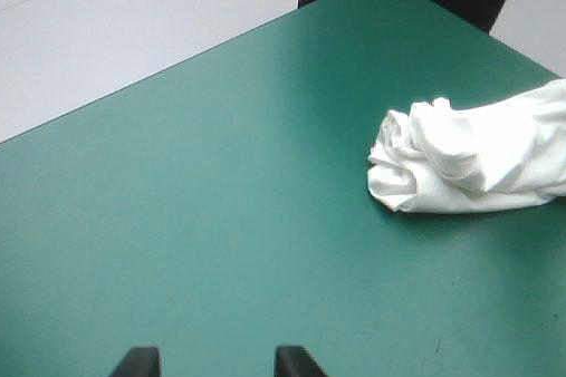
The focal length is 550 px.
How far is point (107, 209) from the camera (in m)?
0.645
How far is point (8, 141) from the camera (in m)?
0.715
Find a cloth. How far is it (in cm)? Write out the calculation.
Position in the image: (504, 155)
Opposite edges: (469, 109), (482, 211)
Span in pixels = √((482 − 469)² + (211 − 109)²) = 103 px
Actual span ≈ 11.7 cm
Distance from the camera = focal length × actual span ÷ span in pixels = 550 × 11.7 ÷ 103 = 62.5 cm
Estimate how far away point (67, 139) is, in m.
0.714
